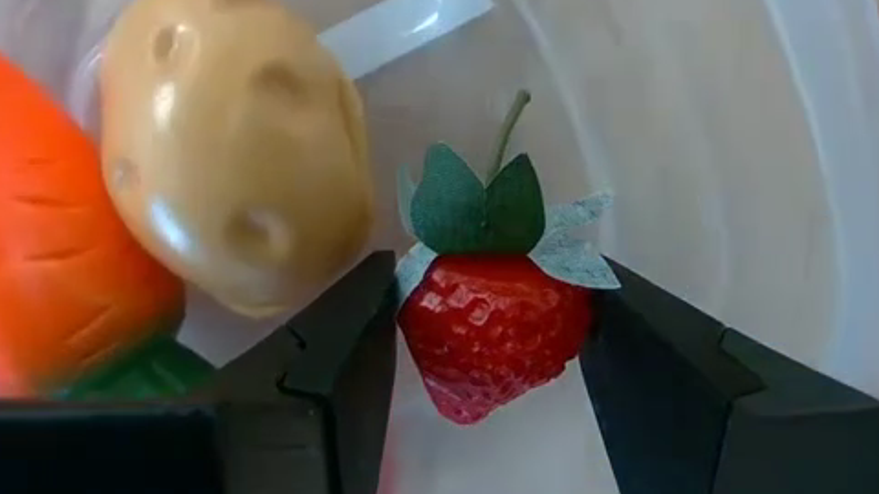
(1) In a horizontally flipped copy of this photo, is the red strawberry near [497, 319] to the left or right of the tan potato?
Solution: left
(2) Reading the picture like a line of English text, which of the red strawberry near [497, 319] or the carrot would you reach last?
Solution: the red strawberry
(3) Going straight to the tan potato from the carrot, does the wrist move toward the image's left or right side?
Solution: right
